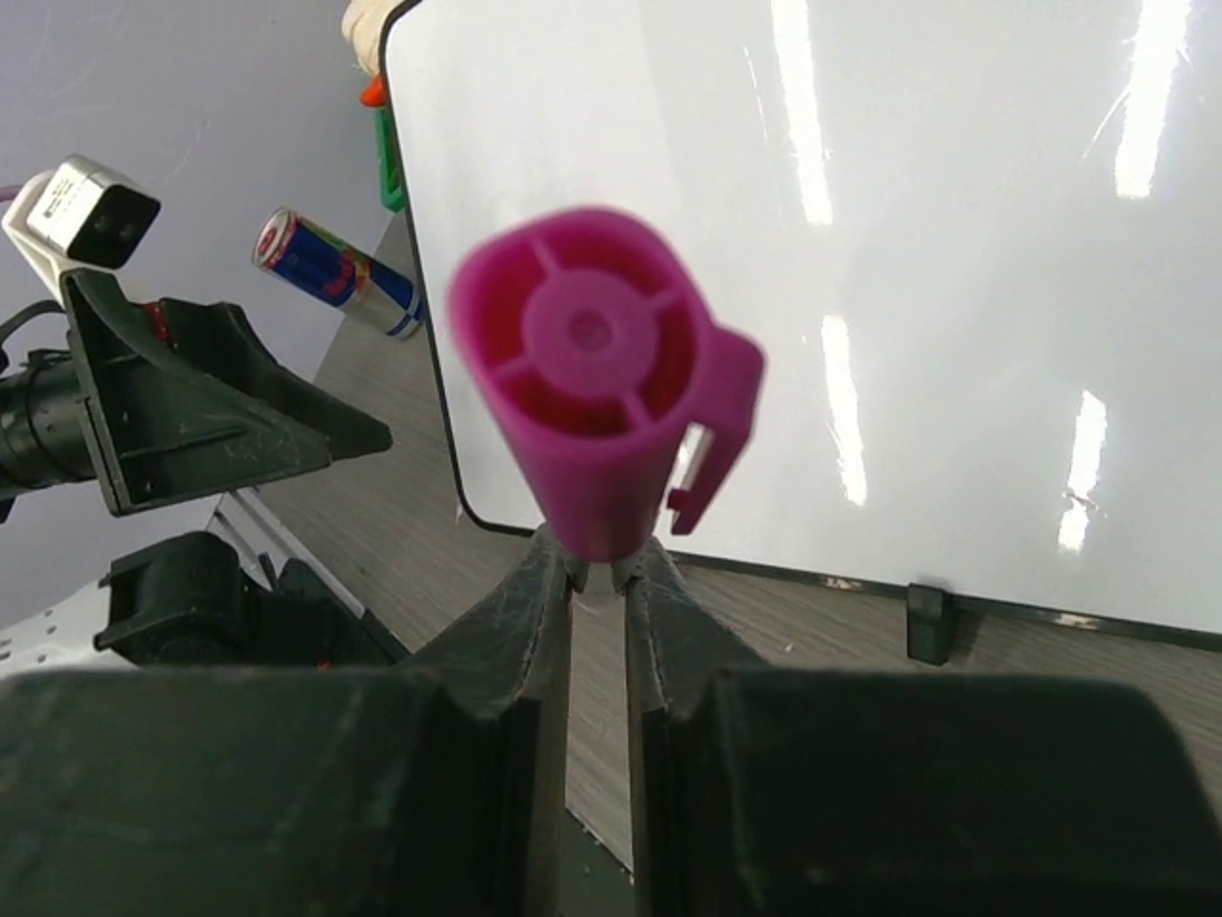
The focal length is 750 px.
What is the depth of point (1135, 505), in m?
0.221
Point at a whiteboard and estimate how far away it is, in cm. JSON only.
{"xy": [948, 201], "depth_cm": 23.4}
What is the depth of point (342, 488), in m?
0.639
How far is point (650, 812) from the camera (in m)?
0.060
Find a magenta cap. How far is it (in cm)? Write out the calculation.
Location: (592, 344)
Endpoints: (503, 431), (713, 323)
Span in the image = √((713 − 503)² + (431 − 323)²) = 236 px
Actual span ≈ 1.8 cm
Depth = focal length × actual span / span in the image = 750 × 1.8 / 236 = 5.7 cm
